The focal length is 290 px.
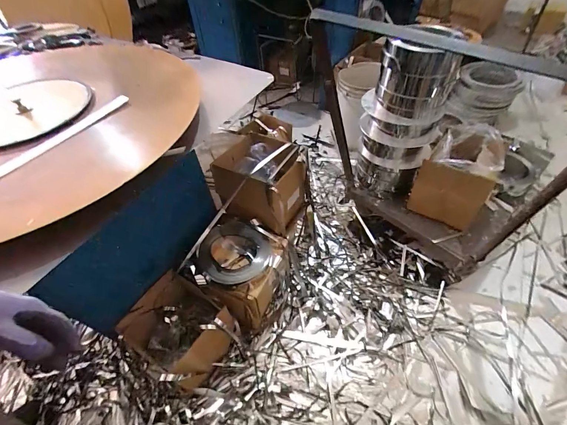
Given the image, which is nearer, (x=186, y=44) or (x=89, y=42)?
(x=89, y=42)

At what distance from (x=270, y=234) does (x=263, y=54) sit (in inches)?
55.43

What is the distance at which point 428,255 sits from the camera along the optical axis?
1.290m

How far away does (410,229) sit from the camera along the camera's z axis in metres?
1.324

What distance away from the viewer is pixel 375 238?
54.53 inches

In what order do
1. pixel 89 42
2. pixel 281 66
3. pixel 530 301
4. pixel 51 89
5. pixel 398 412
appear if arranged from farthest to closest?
pixel 281 66 → pixel 530 301 → pixel 89 42 → pixel 398 412 → pixel 51 89

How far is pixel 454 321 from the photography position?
110.0 cm

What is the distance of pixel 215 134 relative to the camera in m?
1.250

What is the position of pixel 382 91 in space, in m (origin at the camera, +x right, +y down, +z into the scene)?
(0.356, -0.438, 1.037)

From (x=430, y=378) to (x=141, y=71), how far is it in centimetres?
144.9

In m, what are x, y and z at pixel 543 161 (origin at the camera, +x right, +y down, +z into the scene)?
(1.214, -0.237, 1.344)

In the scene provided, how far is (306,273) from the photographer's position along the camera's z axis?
3.997 feet

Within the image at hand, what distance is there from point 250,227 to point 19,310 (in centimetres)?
69.3

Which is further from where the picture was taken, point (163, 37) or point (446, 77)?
point (163, 37)

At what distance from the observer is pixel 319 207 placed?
1470 millimetres

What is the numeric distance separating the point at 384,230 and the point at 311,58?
102.8cm

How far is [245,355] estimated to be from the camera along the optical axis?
102.6 cm

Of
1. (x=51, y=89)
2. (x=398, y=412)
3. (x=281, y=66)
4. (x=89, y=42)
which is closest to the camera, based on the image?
(x=51, y=89)

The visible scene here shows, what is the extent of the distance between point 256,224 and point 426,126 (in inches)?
27.59

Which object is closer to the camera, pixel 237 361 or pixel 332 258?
pixel 237 361

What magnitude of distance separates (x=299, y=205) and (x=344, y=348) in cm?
54.4

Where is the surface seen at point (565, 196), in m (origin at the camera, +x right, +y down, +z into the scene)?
(1.432, -0.082, 1.461)

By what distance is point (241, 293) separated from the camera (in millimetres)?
887
